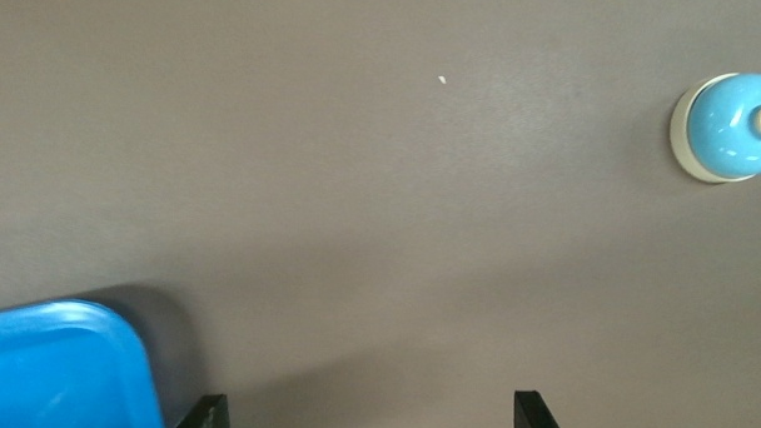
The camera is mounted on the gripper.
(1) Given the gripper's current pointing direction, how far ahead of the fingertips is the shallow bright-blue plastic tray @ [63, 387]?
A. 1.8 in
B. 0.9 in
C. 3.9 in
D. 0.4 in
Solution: C
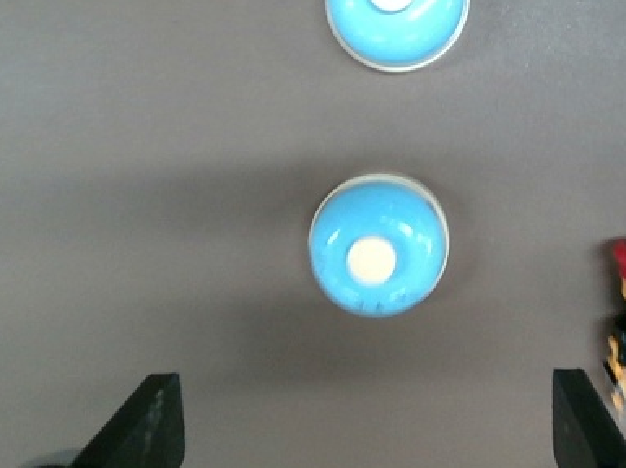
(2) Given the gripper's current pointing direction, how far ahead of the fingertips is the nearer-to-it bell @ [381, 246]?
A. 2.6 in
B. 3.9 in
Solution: B
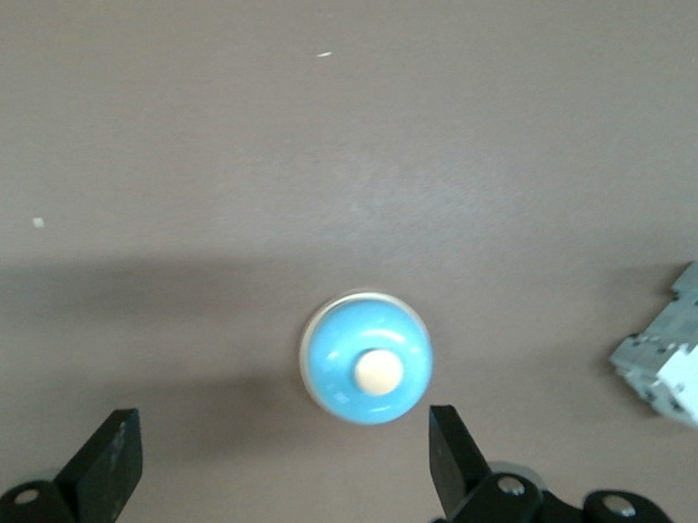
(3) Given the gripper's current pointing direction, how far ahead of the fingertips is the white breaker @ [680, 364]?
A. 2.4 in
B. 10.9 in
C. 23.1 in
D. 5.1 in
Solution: A
